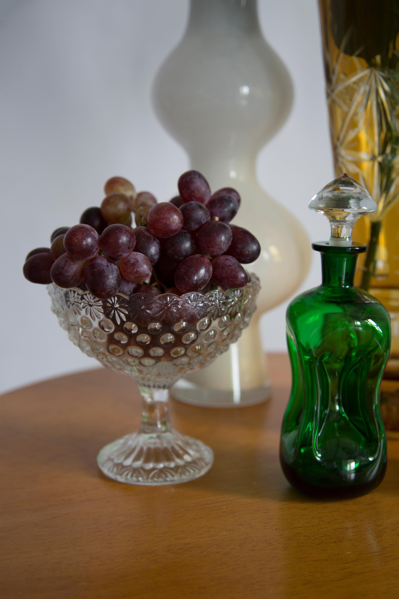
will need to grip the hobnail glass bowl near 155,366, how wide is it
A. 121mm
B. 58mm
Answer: A.
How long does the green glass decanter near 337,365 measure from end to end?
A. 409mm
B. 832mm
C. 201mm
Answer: C.
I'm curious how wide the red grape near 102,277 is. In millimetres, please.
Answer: 22mm
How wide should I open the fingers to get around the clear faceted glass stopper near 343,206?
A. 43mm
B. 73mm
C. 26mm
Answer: A.
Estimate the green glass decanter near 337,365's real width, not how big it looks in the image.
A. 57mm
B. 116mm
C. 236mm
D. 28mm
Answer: A.
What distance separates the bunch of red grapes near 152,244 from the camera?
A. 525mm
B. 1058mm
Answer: A.
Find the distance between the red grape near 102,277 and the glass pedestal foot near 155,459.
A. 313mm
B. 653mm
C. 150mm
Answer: C.
